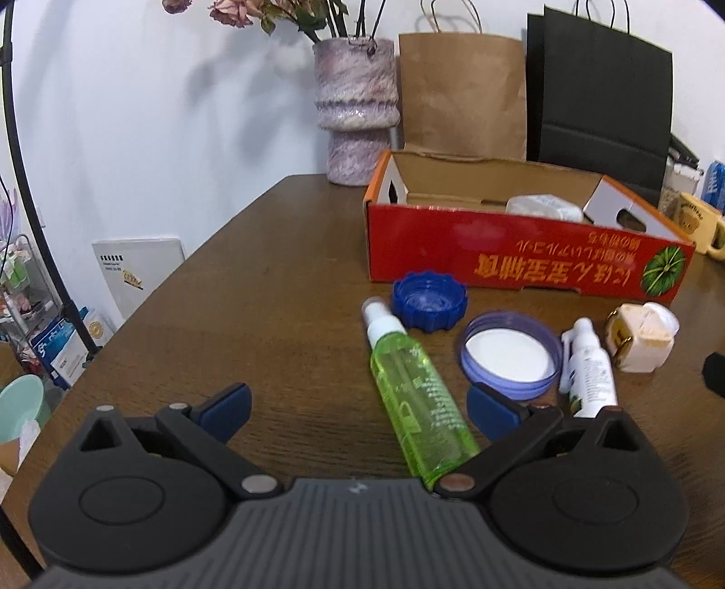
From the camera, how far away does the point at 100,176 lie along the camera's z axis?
702 mm

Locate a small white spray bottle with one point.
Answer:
[589, 369]

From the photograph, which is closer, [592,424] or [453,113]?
[592,424]

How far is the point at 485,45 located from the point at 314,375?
0.528 metres

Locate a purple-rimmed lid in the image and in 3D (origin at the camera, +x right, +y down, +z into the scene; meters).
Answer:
[508,354], at (0.098, 0.034, 0.206)

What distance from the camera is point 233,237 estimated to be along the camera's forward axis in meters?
0.381

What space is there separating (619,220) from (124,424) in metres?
0.499

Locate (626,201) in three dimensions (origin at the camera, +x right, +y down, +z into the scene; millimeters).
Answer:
(344, -130, 321)

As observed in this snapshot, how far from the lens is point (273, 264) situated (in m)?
0.323

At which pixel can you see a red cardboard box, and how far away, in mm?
[520,253], 245 mm

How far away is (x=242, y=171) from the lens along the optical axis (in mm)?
651

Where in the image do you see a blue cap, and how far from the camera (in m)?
[429,300], 0.238 m

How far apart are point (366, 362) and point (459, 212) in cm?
12.6

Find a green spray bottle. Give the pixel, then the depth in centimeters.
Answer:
[415,389], 15.2 centimeters

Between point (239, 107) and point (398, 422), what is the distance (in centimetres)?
66.8

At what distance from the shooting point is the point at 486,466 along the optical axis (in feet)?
0.213

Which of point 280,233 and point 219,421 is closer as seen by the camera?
point 219,421

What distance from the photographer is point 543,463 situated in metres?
0.061

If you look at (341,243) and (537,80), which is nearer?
(341,243)

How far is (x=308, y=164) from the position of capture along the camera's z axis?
62.1 cm

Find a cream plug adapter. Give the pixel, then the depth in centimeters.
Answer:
(640, 344), 16.7 centimeters

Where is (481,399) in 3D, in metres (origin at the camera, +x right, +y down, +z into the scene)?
(0.047, 0.038, 0.122)

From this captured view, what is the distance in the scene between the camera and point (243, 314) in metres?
0.259
